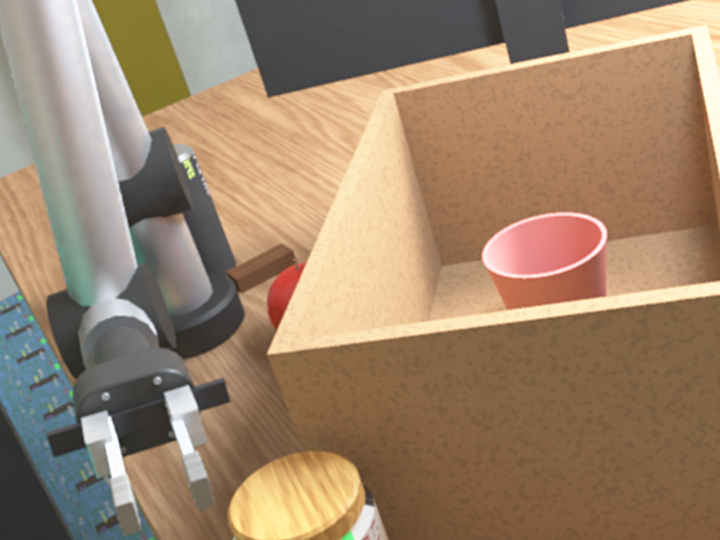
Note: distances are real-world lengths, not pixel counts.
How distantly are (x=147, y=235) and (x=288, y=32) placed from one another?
0.261 meters

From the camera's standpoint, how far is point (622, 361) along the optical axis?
0.568 m

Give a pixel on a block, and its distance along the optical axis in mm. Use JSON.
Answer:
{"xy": [262, 267], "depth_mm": 1061}

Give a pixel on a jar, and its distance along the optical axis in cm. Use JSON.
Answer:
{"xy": [313, 535], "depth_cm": 55.4}

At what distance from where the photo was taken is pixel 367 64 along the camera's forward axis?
1.076m

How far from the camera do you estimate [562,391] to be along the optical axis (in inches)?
23.02

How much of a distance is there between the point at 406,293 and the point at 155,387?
22.6 centimetres

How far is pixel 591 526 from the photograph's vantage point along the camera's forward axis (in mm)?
629

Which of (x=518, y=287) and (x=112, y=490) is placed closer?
(x=112, y=490)

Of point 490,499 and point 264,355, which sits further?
point 264,355

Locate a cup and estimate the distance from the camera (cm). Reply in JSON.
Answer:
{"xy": [546, 255], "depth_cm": 85.6}

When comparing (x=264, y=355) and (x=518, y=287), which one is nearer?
(x=518, y=287)

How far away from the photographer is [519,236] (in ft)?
2.786

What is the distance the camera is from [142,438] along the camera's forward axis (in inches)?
28.66

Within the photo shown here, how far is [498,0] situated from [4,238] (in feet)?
2.274

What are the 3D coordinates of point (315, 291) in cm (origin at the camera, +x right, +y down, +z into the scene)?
(-2.7, 1.3, 66.3)

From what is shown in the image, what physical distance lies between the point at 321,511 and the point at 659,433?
183 millimetres

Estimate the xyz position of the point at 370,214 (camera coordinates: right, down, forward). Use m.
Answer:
(0.008, -0.040, 0.799)

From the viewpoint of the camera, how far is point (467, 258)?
38.63 inches

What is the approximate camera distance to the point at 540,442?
60.5cm
